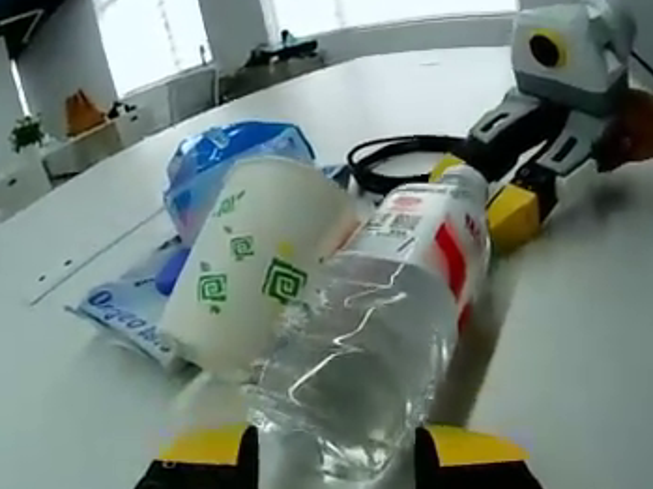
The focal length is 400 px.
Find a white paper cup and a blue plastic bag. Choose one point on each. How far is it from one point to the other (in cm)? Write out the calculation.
White paper cup: at (281, 218), depth ~ 15.7 cm
Blue plastic bag: at (201, 162), depth ~ 23.7 cm
Difference in the image plane ~ 7.9 cm
Depth difference = 23.7 - 15.7 = 8.0 cm
Distance = sqrt(difference in the image plane**2 + depth difference**2) = sqrt(7.9**2 + 8.0**2) = 11.2 cm
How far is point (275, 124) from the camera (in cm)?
25.6
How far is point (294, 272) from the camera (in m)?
0.152
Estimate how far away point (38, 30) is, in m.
3.983
